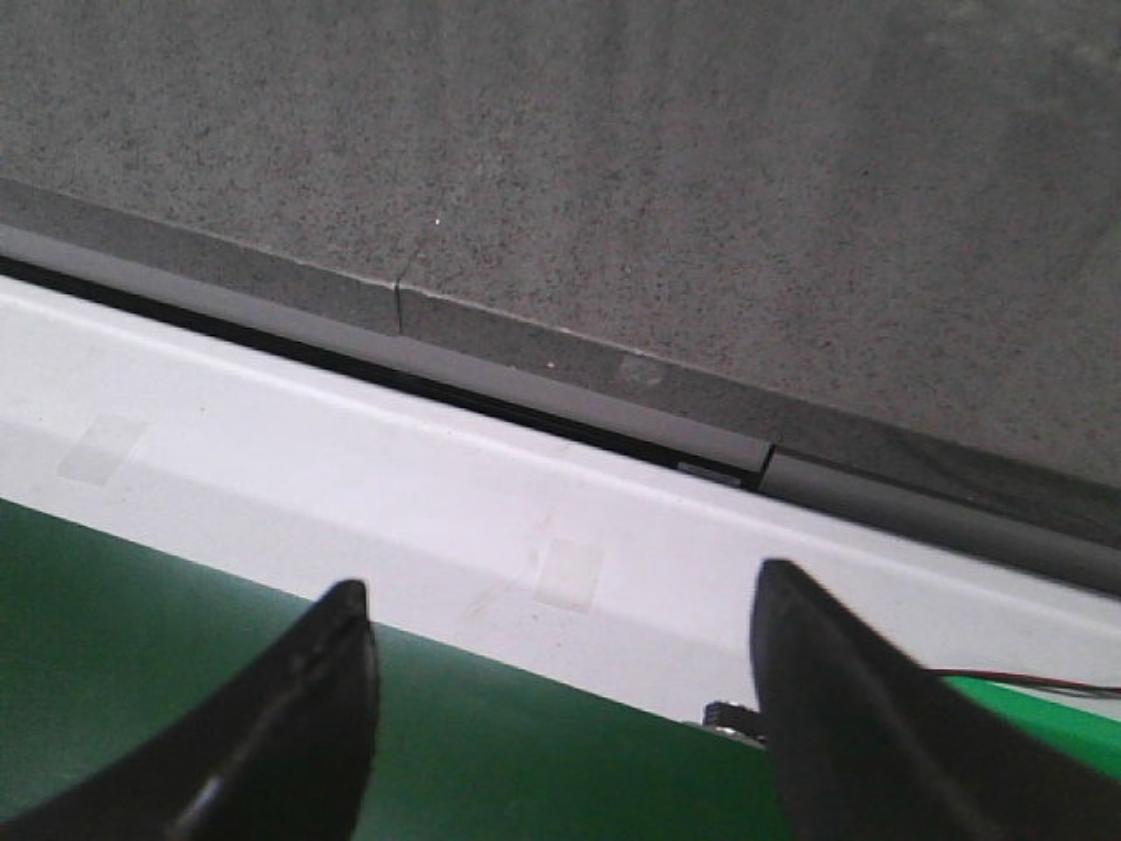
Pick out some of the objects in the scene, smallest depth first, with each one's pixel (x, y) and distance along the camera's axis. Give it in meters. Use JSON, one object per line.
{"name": "green plastic object", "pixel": [105, 642], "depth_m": 0.355}
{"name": "green plastic object", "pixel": [1093, 740], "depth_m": 0.394}

